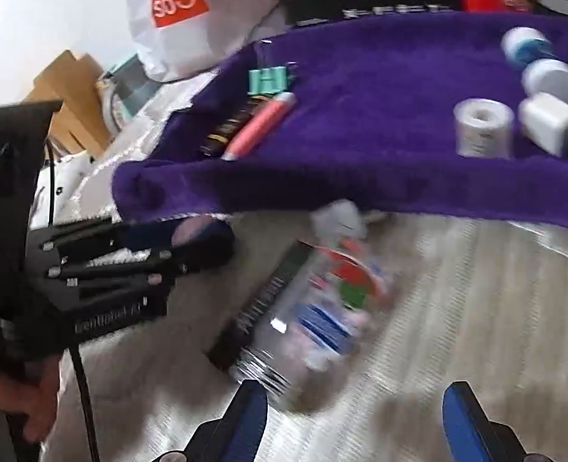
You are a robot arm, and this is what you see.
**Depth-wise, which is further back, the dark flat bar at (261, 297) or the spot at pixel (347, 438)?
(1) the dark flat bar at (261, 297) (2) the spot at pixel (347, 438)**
(1)

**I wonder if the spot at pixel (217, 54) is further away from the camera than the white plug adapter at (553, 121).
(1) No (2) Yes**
(2)

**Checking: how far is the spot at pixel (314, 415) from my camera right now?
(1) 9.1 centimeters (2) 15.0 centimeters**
(2)

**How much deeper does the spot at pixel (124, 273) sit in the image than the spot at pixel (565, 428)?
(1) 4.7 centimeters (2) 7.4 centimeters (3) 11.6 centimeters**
(2)

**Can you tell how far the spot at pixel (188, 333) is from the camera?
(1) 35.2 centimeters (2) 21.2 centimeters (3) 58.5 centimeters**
(2)

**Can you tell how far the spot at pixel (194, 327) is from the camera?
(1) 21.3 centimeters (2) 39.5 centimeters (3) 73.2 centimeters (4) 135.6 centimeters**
(1)

